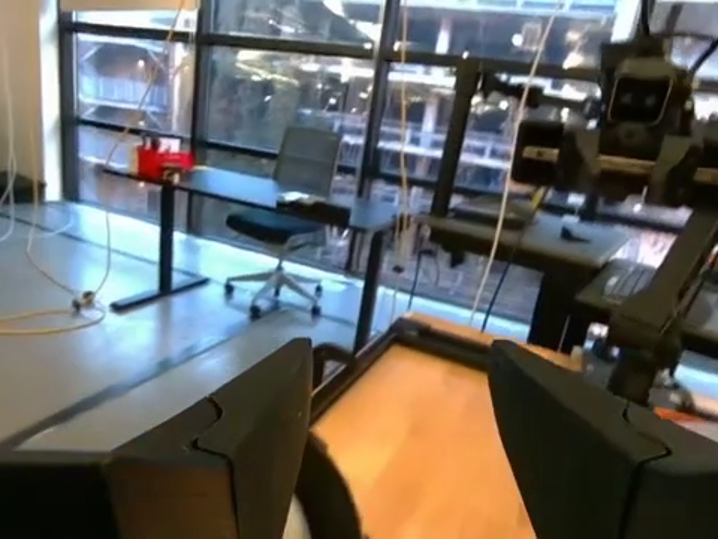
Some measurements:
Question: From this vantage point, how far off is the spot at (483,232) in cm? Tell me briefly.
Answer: Approximately 122 centimetres.

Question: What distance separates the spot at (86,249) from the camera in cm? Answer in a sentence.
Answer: The depth is 371 centimetres.

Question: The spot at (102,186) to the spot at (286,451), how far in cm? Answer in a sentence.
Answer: I get 502 centimetres.

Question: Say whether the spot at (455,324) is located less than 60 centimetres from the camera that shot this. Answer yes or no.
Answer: No

